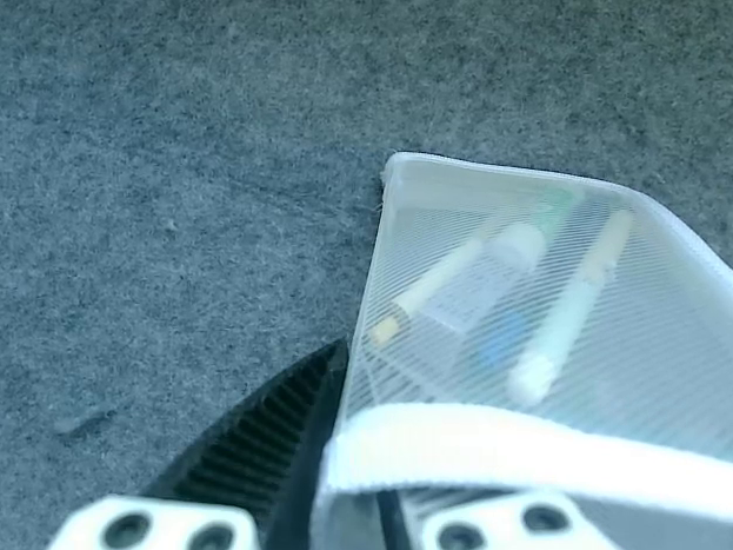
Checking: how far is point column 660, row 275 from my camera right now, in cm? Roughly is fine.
25cm.
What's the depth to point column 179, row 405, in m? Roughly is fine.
0.26m.
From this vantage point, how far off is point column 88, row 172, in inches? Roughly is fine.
11in.
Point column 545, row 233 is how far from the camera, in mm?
259mm.
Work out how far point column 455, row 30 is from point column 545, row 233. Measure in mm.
123mm.
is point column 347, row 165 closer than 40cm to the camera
Yes.
